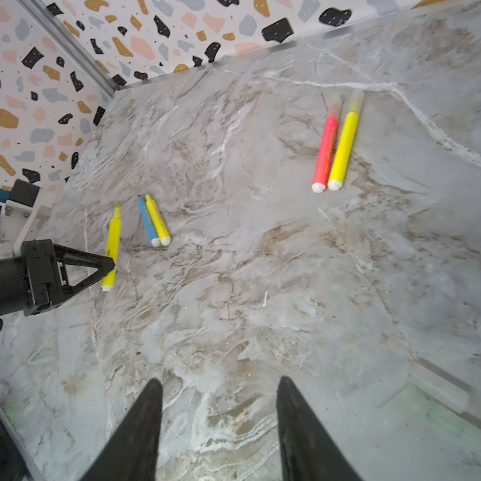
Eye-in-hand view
Input: If someone said the blue pen near (143, 205) is to the right of the pink pen near (330, 128) in this photo, would they be right?
Output: No
Input: Dragging the mouse pointer from the blue pen near (143, 205) to the pink pen near (330, 128) in this image, which way would it move, right or left?
Output: Right
Input: Which side of the frame, right or left, is free of the yellow pen near (357, 98)?
Output: Left
Input: If you convert top-origin pixel y to y-up coordinates using y' = height - y, which has the smaller y', the pink pen near (330, 128) or the blue pen near (143, 205)?
Output: The blue pen
